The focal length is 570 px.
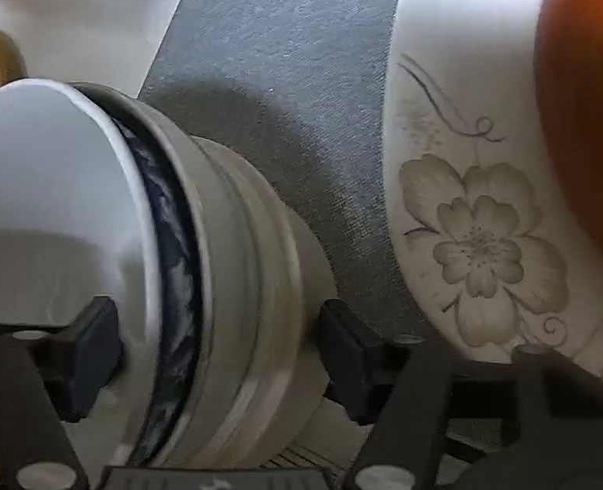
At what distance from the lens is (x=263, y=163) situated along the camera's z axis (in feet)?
0.732

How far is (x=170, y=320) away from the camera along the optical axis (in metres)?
0.114

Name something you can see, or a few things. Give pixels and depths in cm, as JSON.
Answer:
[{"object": "flowered white plate", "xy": [470, 243], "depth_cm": 15.2}]

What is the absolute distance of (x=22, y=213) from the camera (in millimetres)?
172

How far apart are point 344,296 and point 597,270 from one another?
3.34 inches

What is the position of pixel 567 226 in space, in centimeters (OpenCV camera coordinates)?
(7.6, -0.3, 15.3)

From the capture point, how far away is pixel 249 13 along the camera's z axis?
0.245 metres

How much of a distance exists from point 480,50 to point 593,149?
47 millimetres

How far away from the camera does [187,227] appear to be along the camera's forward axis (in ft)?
0.396

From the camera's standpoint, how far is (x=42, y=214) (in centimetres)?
17.4

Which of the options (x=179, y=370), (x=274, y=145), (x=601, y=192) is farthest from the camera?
(x=274, y=145)

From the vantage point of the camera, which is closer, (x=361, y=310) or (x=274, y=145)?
(x=361, y=310)

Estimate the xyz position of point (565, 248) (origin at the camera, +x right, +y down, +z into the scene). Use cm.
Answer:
(7.4, 0.3, 15.0)

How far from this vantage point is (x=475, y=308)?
0.473 ft

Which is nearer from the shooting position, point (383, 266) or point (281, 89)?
point (383, 266)

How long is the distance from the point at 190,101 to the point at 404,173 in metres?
0.130

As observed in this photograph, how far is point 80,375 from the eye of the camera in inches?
4.02

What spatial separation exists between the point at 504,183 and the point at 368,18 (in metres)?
0.096
